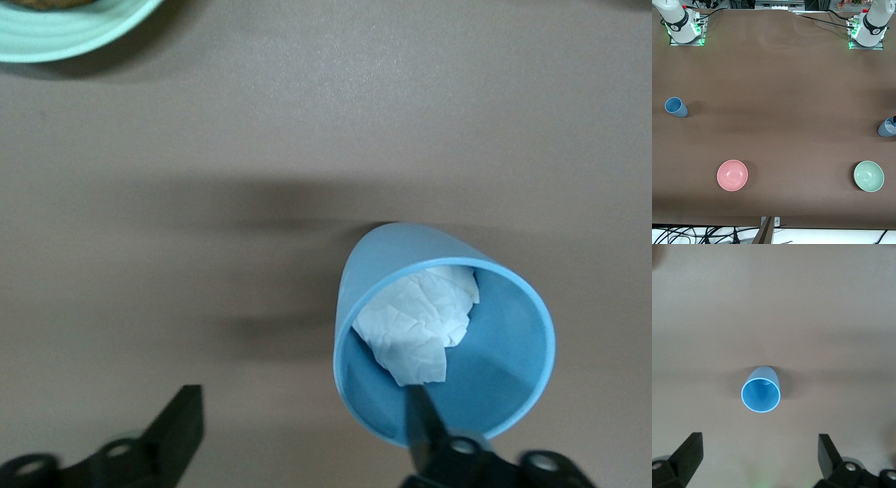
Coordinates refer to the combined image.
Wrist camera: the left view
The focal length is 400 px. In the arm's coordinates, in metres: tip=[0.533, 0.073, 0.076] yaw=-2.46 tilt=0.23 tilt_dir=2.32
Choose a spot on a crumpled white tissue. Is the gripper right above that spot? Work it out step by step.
Crumpled white tissue: at (416, 320)
Spot straight below the gripper: (310, 305)
Error right in the picture ~ 0.054 m
Error up in the picture ~ 0.016 m (as if seen from straight overhead; perspective puts the point's pixel below the landing spot)
Picture right, in the arm's axes = (cos(yaw), sin(yaw)) = (cos(-2.46), sin(-2.46)) = (-0.777, -0.630)
Picture up, in the arm's axes = (-sin(yaw), cos(yaw)) = (0.630, -0.777)
Move = error right * picture right + error up * picture up = 0.054 * (-0.777, -0.630) + 0.016 * (0.630, -0.777) = (-0.032, -0.046) m
Goal = tip + move = (0.533, 0.073) + (-0.032, -0.046) = (0.501, 0.027) m
Distance to move = sqrt((-0.032)**2 + (-0.046)**2) = 0.056 m
Lined up (within 0.02 m)? 0.056 >= 0.02, so no
